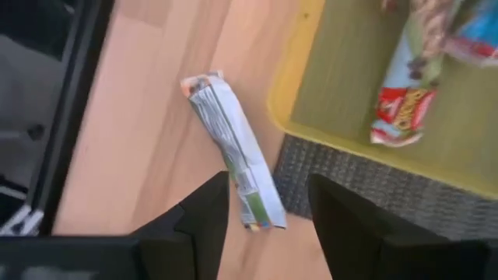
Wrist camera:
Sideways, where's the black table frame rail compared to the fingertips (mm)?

Left 165 mm.

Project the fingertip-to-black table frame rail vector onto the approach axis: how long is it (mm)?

Approximately 120 mm.

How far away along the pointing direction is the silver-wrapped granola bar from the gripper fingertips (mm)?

Approximately 93 mm.

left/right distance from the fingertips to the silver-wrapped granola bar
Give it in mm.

Left 24 mm.

